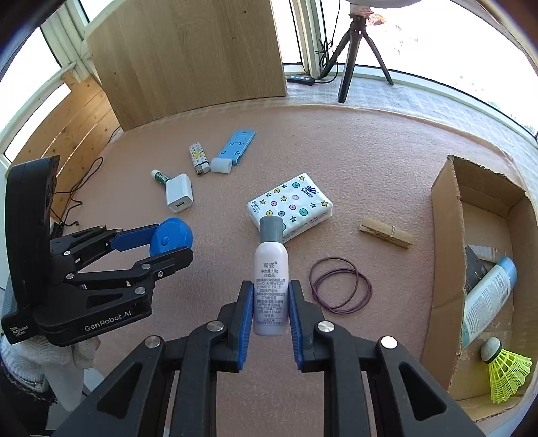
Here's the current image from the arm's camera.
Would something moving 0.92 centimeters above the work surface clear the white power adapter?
no
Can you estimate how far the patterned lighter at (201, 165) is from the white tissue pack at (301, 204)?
about 17.7 centimeters
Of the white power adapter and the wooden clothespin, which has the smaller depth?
the wooden clothespin
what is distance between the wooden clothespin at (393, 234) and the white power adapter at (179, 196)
about 25.8 centimeters
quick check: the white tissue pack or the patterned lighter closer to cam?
the white tissue pack
